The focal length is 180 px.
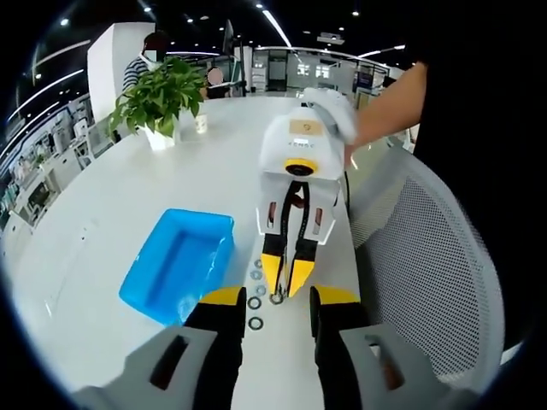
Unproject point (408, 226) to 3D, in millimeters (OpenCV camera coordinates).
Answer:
(198, 32, 217)

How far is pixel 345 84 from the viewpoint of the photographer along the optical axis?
4467mm

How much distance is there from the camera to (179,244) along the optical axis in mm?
264

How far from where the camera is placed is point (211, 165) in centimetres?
46.1

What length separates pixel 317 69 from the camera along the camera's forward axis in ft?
14.411

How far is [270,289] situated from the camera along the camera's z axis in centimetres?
17.9

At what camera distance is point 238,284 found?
0.742ft

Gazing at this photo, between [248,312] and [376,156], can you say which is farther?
[376,156]

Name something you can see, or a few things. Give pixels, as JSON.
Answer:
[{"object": "small silver ring washers", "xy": [254, 303]}]

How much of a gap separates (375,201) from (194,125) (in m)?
0.842

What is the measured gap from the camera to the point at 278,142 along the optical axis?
126mm

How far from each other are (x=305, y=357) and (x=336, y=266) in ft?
0.459

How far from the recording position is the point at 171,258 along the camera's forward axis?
9.57 inches

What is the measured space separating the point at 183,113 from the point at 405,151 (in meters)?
1.337

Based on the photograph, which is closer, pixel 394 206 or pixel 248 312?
pixel 248 312

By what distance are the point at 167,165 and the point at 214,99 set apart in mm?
1367

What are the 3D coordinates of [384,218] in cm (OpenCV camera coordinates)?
(19.0, 2.2, 27.6)
